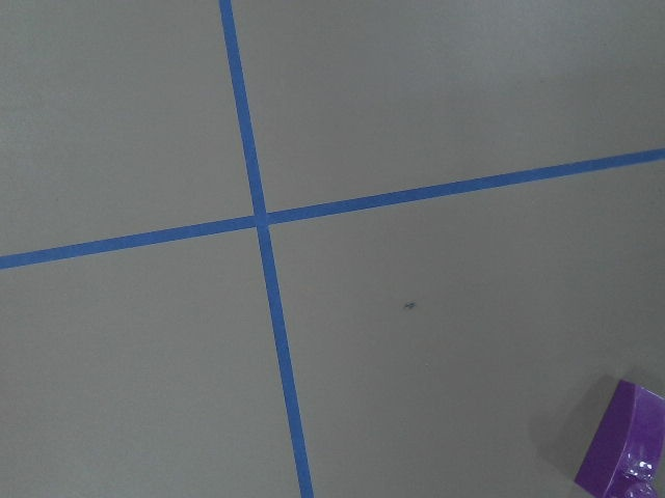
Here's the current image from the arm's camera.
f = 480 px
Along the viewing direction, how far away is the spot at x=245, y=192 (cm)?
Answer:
39.6 cm
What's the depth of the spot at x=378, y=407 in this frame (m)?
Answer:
0.394 m
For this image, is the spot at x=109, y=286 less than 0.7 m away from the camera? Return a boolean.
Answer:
True
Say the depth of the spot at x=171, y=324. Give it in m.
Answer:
0.387 m
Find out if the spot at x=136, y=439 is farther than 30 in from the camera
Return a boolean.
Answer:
False
